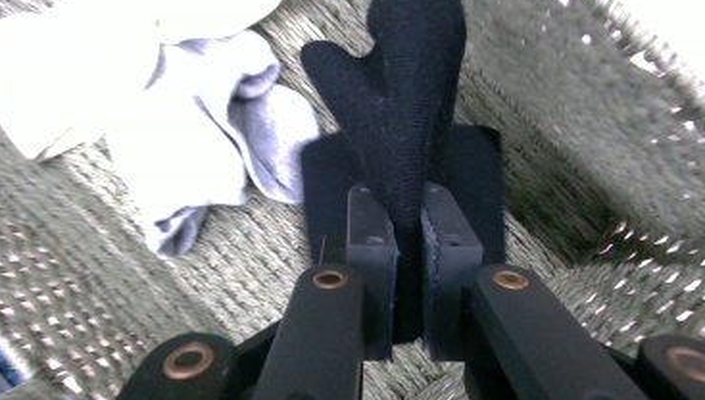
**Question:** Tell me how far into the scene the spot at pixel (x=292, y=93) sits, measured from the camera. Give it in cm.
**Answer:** The spot at pixel (x=292, y=93) sits about 22.4 centimetres away.

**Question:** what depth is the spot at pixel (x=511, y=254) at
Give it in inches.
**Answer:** Maybe 9.0 inches.

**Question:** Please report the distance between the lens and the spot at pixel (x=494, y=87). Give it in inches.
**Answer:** About 8.6 inches from the camera.

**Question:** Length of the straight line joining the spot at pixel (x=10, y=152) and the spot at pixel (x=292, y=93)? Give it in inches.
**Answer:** My estimate is 7.3 inches.

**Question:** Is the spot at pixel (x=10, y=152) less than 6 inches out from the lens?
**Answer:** nope

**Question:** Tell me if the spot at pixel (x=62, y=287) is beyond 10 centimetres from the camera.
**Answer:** yep

